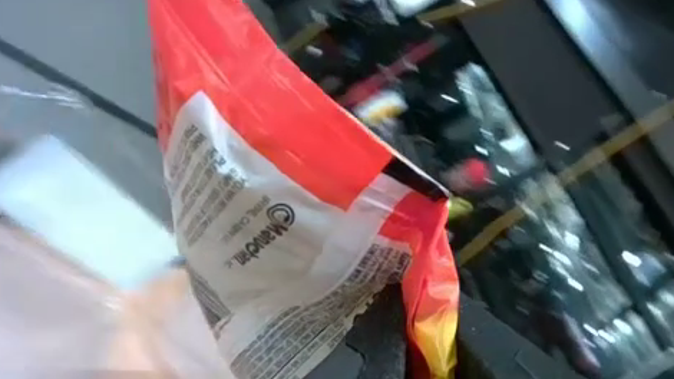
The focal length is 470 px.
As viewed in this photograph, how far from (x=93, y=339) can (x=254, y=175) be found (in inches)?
10.60

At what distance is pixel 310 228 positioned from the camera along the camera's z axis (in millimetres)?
110

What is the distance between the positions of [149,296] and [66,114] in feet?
4.971

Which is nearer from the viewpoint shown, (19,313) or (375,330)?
(375,330)

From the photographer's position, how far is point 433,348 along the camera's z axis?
0.078 m

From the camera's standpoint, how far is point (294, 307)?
0.118 m

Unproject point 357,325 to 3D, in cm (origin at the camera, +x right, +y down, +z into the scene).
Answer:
(0.4, 2.4, 8.0)

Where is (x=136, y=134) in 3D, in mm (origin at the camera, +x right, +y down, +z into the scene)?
(-793, -217, 1927)

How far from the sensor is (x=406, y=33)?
2.805 meters

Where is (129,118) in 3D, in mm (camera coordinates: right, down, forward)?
(-826, -281, 1943)

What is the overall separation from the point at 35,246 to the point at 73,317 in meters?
0.053

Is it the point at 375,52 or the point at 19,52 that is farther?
the point at 375,52

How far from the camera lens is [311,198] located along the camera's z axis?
0.108 m

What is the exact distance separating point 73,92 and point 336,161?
74.81 inches

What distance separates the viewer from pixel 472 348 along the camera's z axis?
0.070 metres

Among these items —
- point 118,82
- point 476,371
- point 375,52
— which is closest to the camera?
point 476,371

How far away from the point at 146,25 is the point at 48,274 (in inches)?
95.61

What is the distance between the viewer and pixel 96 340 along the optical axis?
0.318 m

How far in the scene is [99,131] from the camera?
174.1cm

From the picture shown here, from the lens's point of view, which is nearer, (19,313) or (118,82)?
(19,313)

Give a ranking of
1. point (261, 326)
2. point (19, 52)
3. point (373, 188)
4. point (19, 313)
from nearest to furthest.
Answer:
point (373, 188)
point (261, 326)
point (19, 313)
point (19, 52)

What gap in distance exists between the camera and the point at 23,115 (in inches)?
58.52

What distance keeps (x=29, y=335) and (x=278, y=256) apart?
9.69 inches
